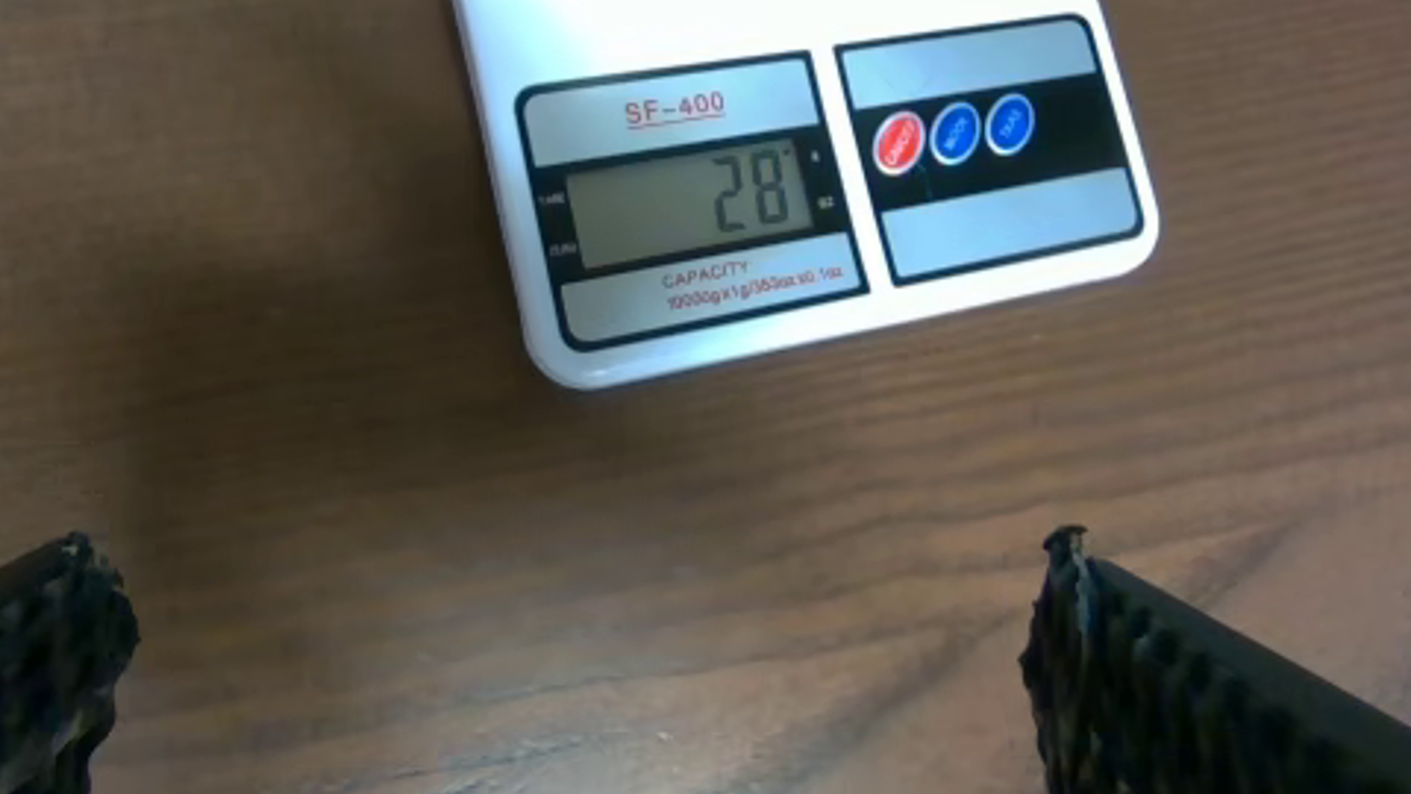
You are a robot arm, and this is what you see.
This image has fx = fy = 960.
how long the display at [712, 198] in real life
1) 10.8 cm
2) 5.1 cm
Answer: 2)
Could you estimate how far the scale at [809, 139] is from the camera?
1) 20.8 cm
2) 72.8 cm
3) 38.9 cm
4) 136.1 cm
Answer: 1)
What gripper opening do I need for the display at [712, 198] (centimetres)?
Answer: 2.0 cm
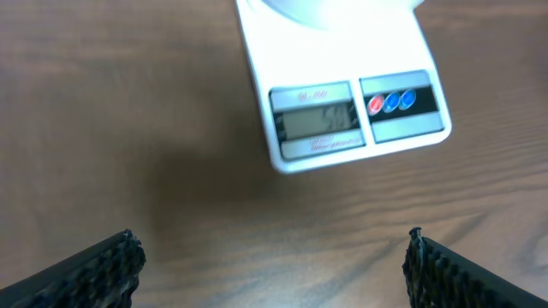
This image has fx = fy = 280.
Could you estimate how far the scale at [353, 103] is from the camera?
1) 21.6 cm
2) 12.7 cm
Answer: 1)
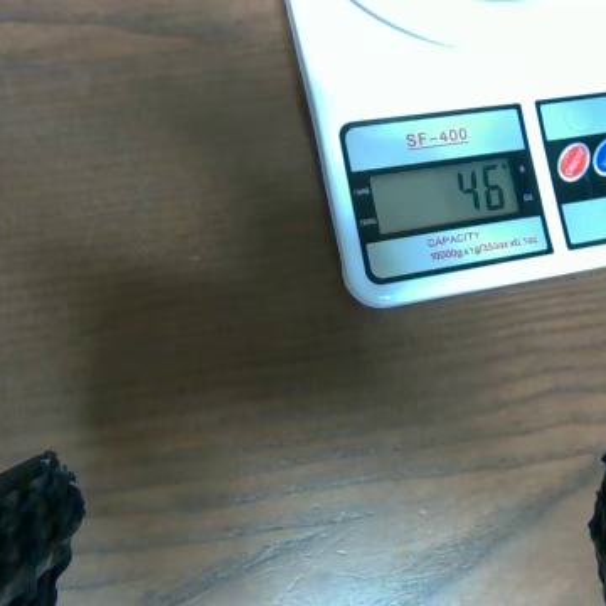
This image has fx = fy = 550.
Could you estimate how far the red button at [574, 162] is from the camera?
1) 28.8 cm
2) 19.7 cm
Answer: 2)
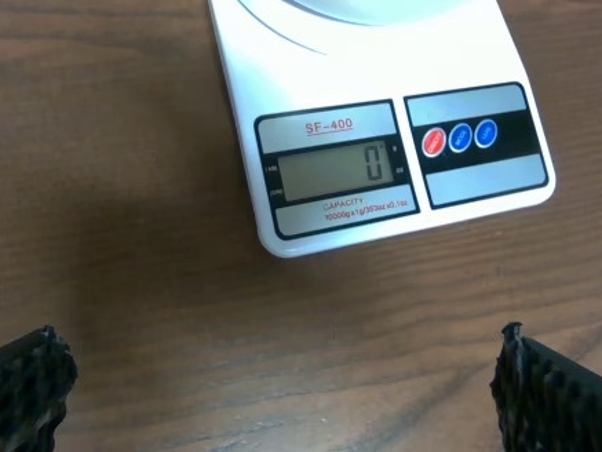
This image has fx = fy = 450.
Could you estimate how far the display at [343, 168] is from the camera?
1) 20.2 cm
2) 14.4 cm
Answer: 1)
